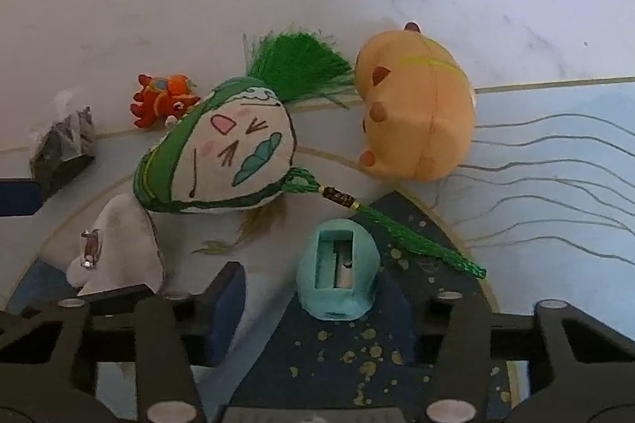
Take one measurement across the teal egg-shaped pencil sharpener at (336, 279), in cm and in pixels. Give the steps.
Real size ≈ 3.7 cm
Opposite edges: (331, 320), (345, 220)
Size in the image = √((345 − 331)² + (320 − 220)²) = 101 px
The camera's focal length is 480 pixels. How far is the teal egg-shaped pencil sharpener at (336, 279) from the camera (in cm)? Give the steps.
Distance = focal length × real size ÷ size in the image = 480 × 3.7 ÷ 101 = 17.6 cm
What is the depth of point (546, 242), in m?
0.168
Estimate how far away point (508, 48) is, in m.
0.235
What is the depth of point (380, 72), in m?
0.183
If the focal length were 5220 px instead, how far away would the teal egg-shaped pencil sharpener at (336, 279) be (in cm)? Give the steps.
Distance = focal length × real size ÷ size in the image = 5220 × 3.7 ÷ 101 = 191.2 cm
